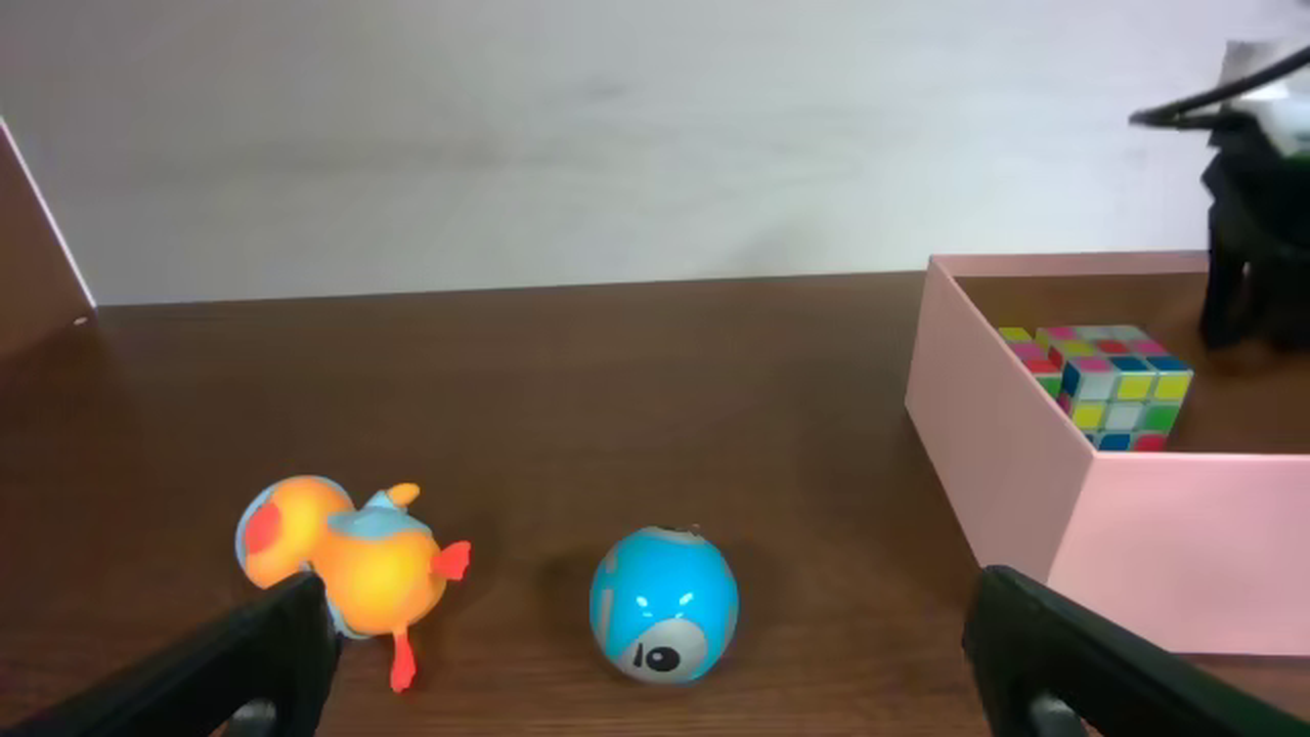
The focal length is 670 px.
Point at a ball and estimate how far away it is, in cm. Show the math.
Position in the image: (664, 600)
Endpoints: (665, 529), (665, 684)
Apparent size = 684 - 529 = 155 px
Real size ≈ 5.7 cm
Depth = focal length * real size / apparent size = 670 * 5.7 / 155 = 24.6 cm
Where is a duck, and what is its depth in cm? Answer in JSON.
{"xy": [348, 564], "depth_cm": 27.0}
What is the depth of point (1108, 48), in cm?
52.2
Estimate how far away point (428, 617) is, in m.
0.303
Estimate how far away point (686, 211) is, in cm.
59.0
